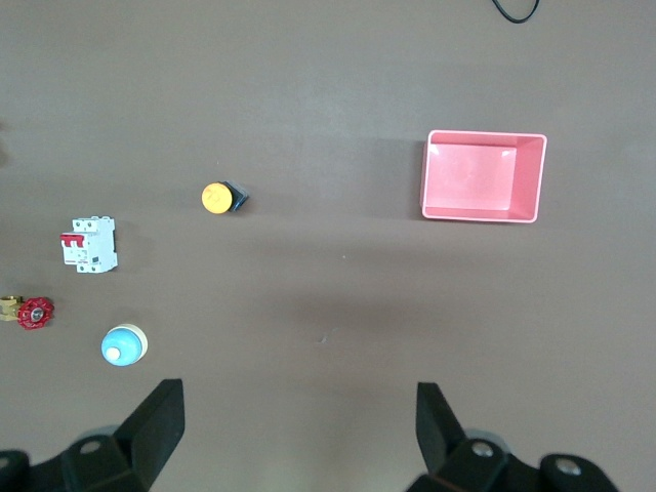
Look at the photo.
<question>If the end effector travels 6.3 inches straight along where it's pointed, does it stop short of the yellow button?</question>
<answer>Yep</answer>
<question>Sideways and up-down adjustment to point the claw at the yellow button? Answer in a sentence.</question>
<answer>The in-plane displacement between the gripper axis and the yellow button amounts to 5.1 inches left and 3.3 inches up.</answer>
